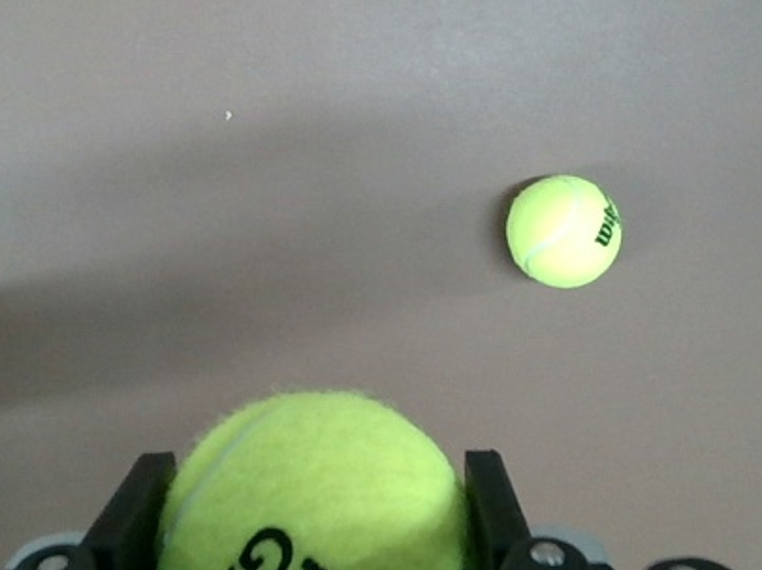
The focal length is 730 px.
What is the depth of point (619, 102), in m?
0.464
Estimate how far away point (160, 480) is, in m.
0.143
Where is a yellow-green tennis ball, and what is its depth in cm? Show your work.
Position in the image: (561, 226)
Edge pixels: (507, 231), (621, 231)
Size in pixels = 621 - 507 = 114 px
Actual size ≈ 6.6 cm
Depth = focal length * actual size / size in pixels = 730 * 6.6 / 114 = 42.3 cm
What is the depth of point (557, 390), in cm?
49.5
